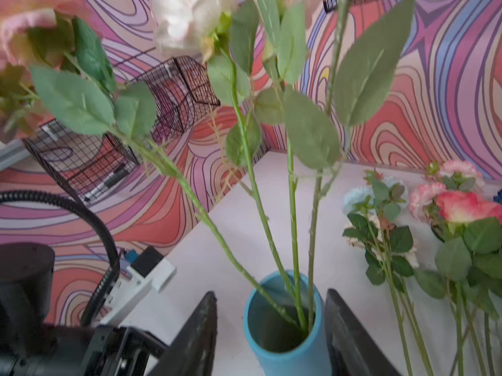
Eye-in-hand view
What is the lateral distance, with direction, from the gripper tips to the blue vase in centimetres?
right by 1.5cm
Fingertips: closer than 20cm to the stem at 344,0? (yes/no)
yes
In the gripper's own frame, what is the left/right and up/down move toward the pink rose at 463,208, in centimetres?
right by 31.3cm; down by 12.3cm
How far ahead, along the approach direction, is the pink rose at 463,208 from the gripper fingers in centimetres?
about 24.5cm
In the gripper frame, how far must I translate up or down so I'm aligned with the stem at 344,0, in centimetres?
up by 11.2cm
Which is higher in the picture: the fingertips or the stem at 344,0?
the stem at 344,0
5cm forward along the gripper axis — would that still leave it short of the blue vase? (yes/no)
no
